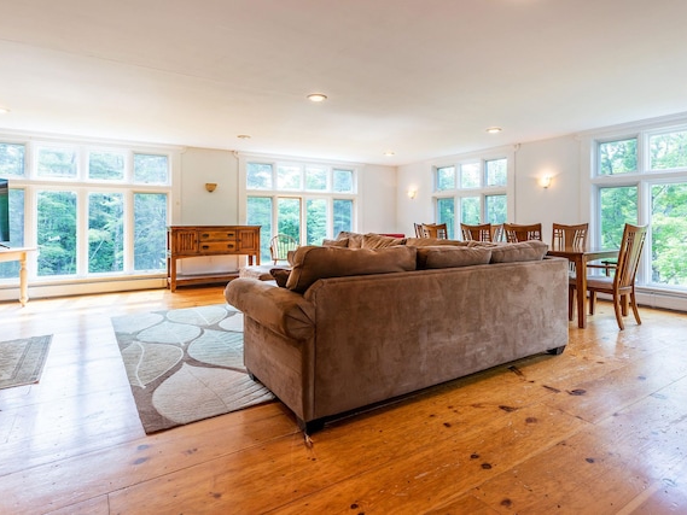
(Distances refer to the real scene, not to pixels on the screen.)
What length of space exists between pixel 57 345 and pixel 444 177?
6.69 meters

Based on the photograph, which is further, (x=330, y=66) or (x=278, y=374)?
(x=330, y=66)

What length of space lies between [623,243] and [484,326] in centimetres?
205

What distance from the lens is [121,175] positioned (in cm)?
621

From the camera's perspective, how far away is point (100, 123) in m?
5.04

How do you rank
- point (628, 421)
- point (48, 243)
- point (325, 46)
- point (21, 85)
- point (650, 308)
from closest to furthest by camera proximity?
point (628, 421)
point (325, 46)
point (21, 85)
point (650, 308)
point (48, 243)

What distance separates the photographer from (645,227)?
3.82 metres

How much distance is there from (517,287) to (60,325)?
4.36m

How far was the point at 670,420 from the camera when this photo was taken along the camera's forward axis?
2056 mm

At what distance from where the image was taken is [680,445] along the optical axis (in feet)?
5.97

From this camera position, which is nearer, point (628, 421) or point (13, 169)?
point (628, 421)

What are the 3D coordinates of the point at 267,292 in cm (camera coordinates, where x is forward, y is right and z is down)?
(212, -40, 19)

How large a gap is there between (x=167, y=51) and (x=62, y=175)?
406 centimetres

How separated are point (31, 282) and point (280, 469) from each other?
5733mm

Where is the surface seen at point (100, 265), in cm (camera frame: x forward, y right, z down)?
(615, -372, 13)

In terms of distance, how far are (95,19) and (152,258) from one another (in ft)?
15.0

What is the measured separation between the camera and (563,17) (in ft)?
7.93

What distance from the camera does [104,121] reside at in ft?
16.2

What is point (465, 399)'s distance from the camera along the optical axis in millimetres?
2355

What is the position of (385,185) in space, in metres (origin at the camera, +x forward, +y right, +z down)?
(8.75, 0.94, -1.60)

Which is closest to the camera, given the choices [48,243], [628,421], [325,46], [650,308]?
[628,421]

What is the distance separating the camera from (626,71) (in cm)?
327

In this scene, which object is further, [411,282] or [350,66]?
[350,66]
